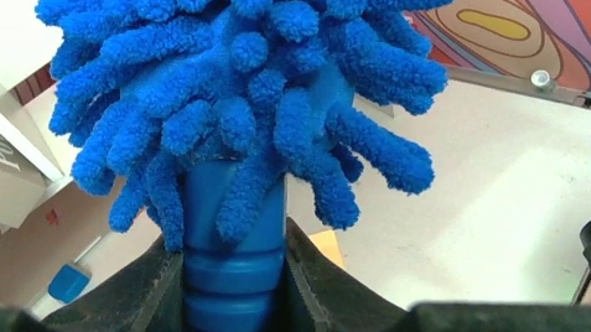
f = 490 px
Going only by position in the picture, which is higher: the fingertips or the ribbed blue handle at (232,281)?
The fingertips.
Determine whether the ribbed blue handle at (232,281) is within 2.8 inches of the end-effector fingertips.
Yes.
